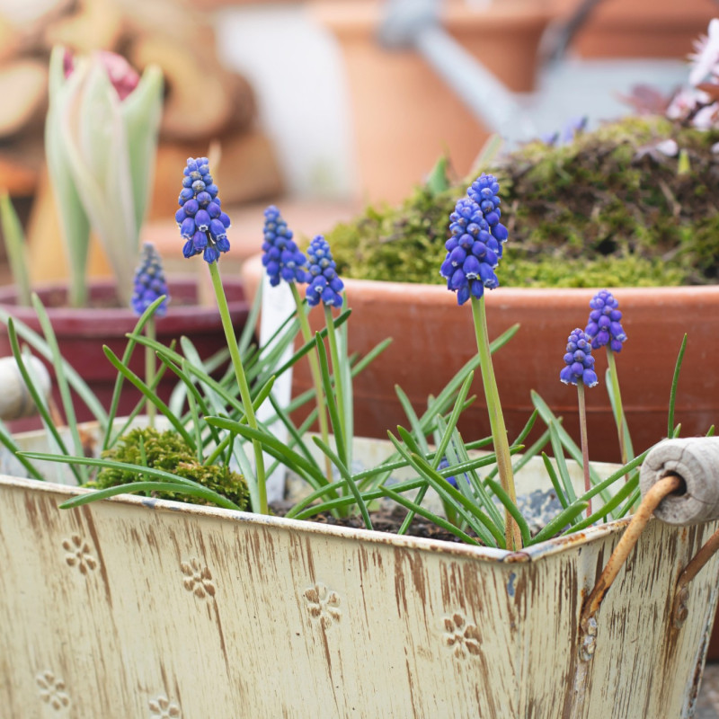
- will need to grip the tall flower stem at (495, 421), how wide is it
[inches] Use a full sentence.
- Side to side, the width of the tall flower stem at (495, 421) is about 0.2 in.
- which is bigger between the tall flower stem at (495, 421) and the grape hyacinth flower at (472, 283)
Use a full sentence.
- The bigger of the two, the tall flower stem at (495, 421) or the grape hyacinth flower at (472, 283), is the grape hyacinth flower.
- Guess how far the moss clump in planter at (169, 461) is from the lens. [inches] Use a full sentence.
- The moss clump in planter at (169, 461) appears at a camera distance of 27.3 in.
